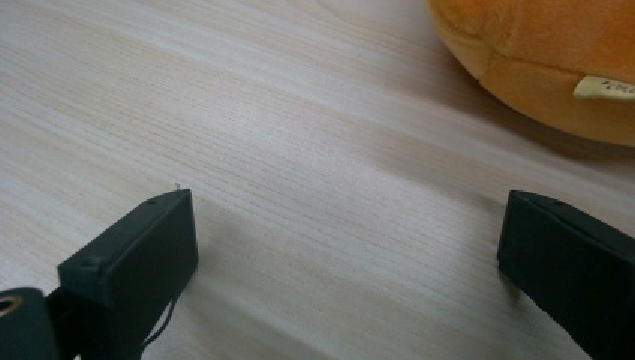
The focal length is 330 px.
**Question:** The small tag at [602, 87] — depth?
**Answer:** In camera coordinates, the small tag at [602, 87] has a depth of 75 mm.

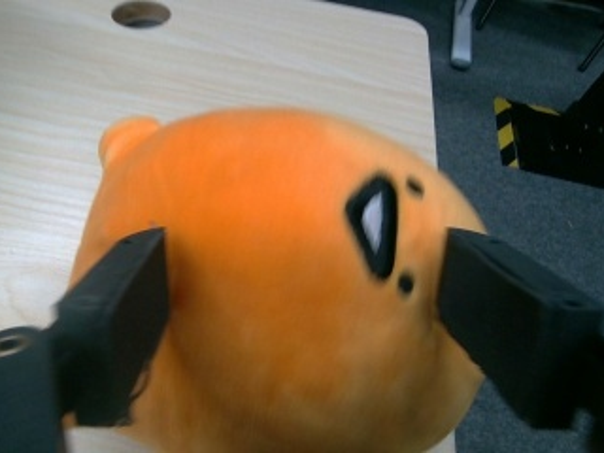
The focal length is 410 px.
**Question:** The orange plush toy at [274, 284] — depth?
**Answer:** In camera coordinates, the orange plush toy at [274, 284] has a depth of 87 mm.

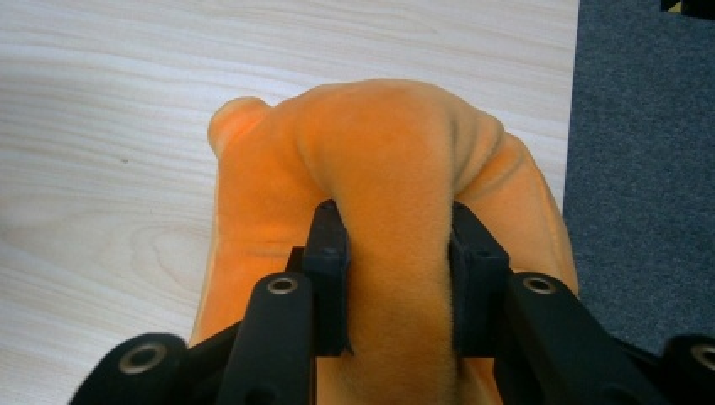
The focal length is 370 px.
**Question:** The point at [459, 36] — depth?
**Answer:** In camera coordinates, the point at [459, 36] has a depth of 233 mm.

